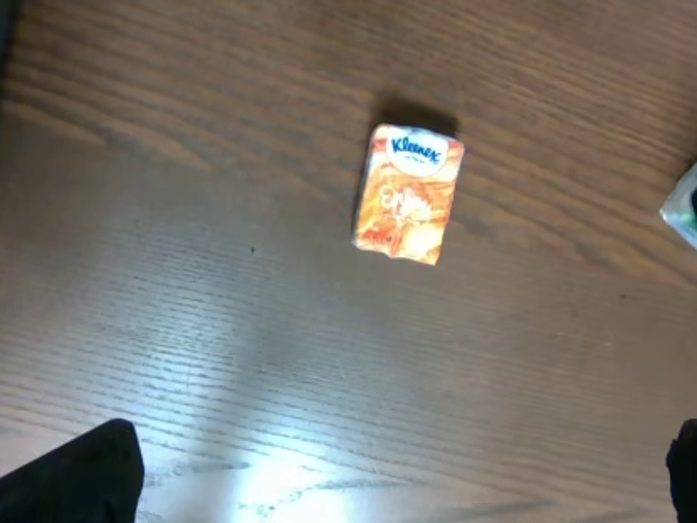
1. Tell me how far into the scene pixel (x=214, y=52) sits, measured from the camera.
About 31.8 cm from the camera.
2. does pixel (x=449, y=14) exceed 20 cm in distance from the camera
Yes.
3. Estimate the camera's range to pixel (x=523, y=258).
Pixel (x=523, y=258) sits about 35.9 cm away.
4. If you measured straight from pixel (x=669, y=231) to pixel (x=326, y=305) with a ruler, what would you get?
Estimated: 24.6 cm.
